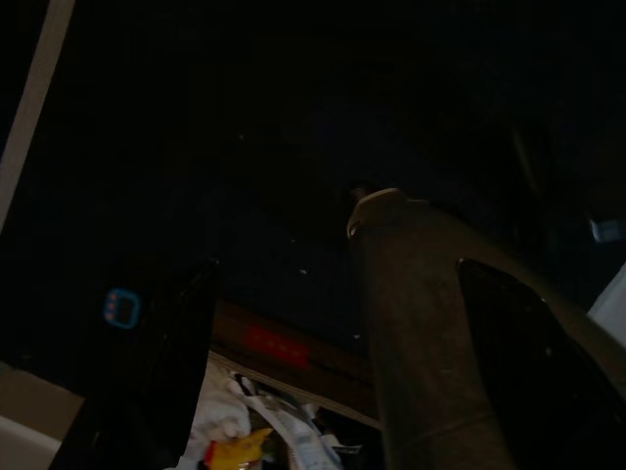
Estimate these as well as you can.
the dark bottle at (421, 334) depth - 12 centimeters
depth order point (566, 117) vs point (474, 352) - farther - point (566, 117)
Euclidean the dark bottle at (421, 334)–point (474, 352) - 2 centimeters
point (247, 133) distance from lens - 59 centimeters
